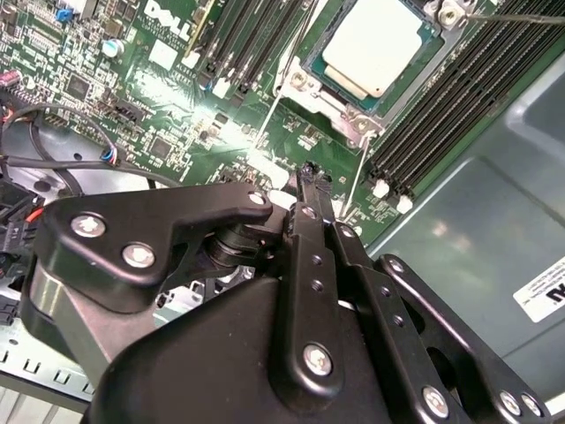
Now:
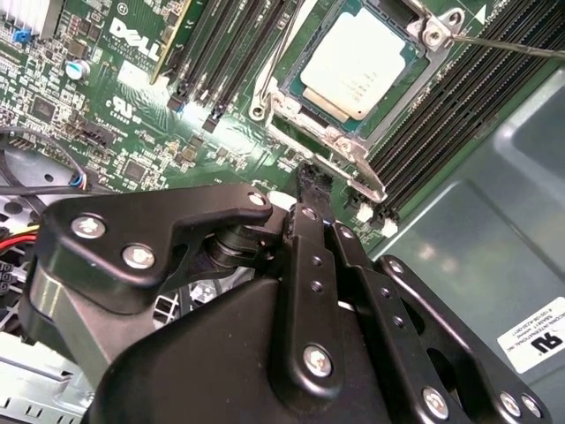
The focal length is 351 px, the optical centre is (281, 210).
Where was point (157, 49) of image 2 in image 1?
[188, 28]
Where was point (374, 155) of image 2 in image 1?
[390, 134]
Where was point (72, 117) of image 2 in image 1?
[105, 95]
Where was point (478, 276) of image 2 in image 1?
[493, 242]
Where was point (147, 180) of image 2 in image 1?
[173, 157]
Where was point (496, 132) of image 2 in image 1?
[508, 110]
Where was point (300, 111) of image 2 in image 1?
[321, 89]
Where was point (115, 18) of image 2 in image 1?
[150, 0]
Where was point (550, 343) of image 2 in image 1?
[563, 292]
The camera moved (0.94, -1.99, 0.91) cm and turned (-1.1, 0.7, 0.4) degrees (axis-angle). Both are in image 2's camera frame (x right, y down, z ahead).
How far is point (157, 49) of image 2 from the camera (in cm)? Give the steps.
Match in image 1: (188, 28)
Lens distortion: small
Corrected for the turn = (188, 28) rotated by (1.1, -0.7, -0.4) degrees = (181, 19)
Parallax in y = 19 − 49 = -30 px
Pixels from centre = 19 − 210 = -191 px
Depth = (focal length × move down − pixels from centre × move ahead) / parallax = (351 × (-1.99) − (-191) × 0.91) / (-30) = (-698.49 − (-173.81)) / (-30) = -524.68 / (-30) = 17.5 cm
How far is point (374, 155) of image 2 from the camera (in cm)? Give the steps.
Match in image 1: (390, 134)
Lens distortion: small
Corrected for the turn = (390, 134) rotated by (1.1, -0.7, -0.4) degrees = (385, 126)
Parallax in y = 126 − 155 = -29 px
Pixels from centre = 126 − 210 = -84 px
Depth = (focal length × move down − pixels from centre × move ahead) / parallax = (351 × (-1.99) − (-84) × 0.91) / (-29) = (-698.49 − (-76.44)) / (-29) = -622.05 / (-29) = 21.4 cm
